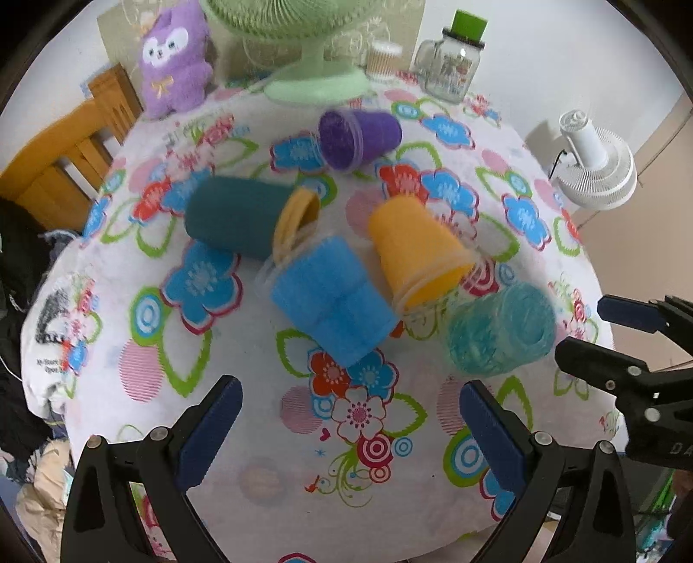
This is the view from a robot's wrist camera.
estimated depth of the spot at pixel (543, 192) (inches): 11.8
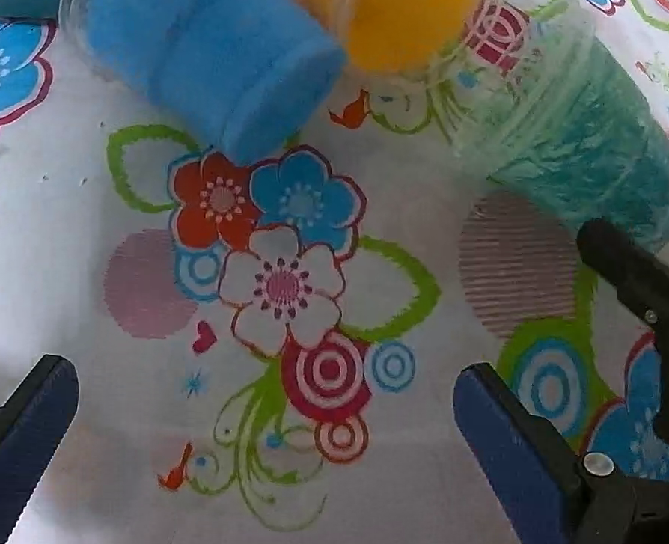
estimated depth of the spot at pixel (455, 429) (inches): 5.8
